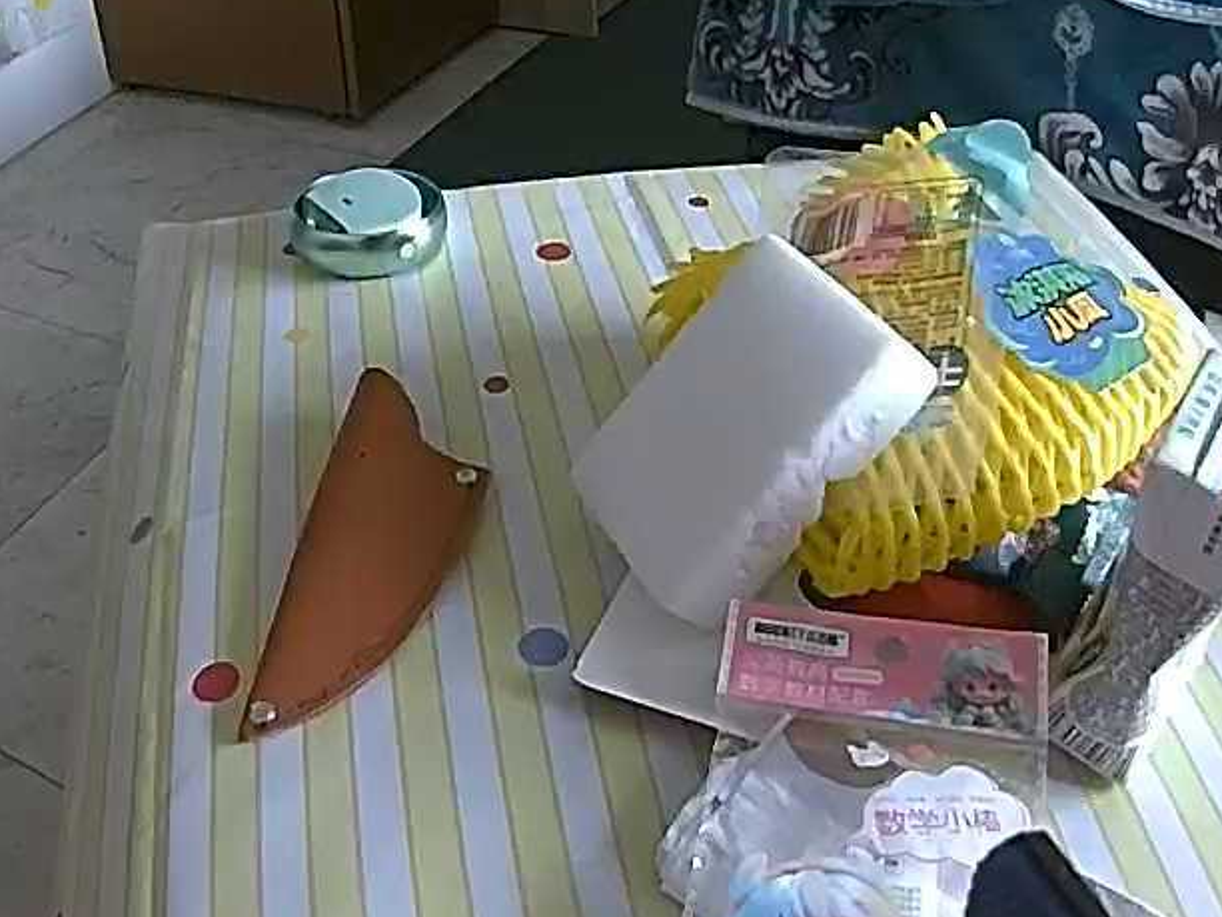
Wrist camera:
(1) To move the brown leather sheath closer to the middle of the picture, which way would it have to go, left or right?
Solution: right
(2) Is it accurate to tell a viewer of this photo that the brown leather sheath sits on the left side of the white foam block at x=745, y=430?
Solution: yes
